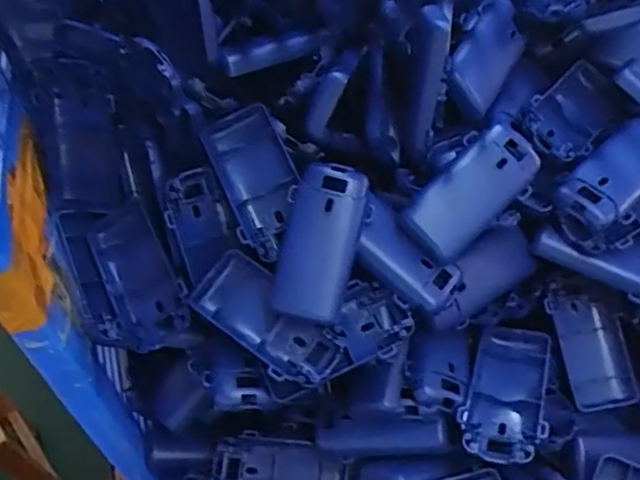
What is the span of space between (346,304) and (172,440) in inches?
7.20

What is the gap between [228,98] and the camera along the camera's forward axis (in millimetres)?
413

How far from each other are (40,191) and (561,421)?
366mm

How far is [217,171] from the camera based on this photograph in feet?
1.31

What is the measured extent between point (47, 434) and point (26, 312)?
3.272ft

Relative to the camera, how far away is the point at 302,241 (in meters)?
0.38

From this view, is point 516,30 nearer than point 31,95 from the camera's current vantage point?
No

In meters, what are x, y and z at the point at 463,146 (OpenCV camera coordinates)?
(0.091, -0.059, 0.403)

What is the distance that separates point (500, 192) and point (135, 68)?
0.767ft

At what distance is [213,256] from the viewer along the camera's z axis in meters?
0.40

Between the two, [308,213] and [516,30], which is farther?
[516,30]

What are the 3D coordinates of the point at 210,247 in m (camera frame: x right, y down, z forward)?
(-0.069, 0.005, 0.402)

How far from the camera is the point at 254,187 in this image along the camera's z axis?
1.318 feet

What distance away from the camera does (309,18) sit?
42.9 cm

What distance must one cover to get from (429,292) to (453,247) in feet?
0.10

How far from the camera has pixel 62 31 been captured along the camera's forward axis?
1.333 ft

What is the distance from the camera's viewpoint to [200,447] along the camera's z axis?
0.48 metres

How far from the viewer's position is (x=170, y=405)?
45.7 cm

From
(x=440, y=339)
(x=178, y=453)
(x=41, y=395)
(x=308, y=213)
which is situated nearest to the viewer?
(x=308, y=213)

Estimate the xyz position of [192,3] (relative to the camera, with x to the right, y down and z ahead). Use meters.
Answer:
(-0.076, -0.141, 0.379)

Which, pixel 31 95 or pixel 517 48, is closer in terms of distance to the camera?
pixel 31 95

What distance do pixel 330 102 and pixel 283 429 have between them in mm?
253

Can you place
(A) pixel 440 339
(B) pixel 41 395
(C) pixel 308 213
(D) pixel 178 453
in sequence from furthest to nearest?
1. (B) pixel 41 395
2. (D) pixel 178 453
3. (A) pixel 440 339
4. (C) pixel 308 213
